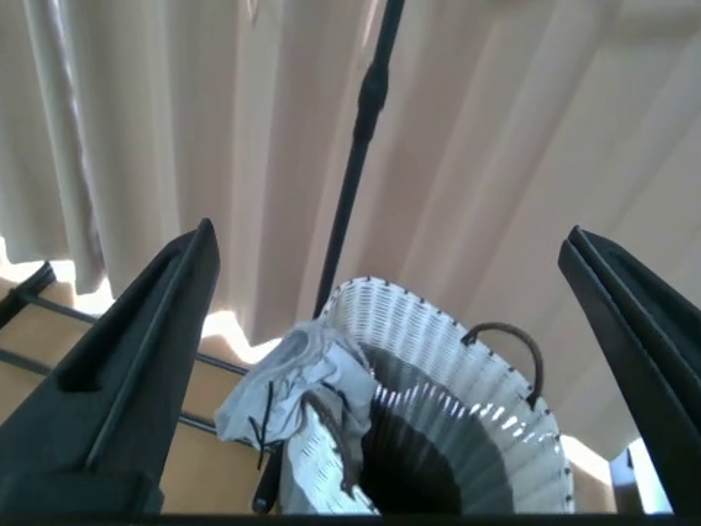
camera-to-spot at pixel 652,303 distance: 13 cm.
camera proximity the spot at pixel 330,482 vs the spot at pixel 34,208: The spot at pixel 330,482.
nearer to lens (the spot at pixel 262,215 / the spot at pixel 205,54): The spot at pixel 205,54.
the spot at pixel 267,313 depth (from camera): 117 cm.
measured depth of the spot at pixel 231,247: 103 cm.
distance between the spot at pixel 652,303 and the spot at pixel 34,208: 120 cm.
